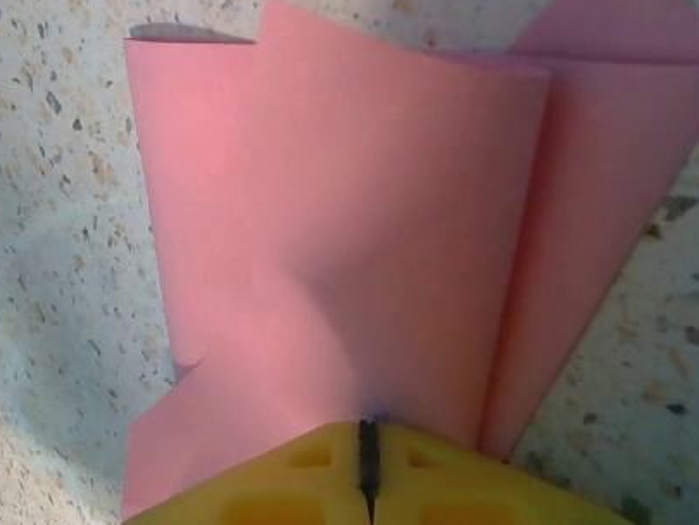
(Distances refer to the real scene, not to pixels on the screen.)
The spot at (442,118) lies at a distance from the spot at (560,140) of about 1.2 cm.
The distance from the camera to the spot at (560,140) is 6.2 cm.
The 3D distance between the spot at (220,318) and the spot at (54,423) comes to 9.2 cm.
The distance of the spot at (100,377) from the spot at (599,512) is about 11.2 cm.
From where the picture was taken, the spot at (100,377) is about 14.8 cm away.
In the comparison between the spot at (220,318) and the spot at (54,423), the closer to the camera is the spot at (220,318).
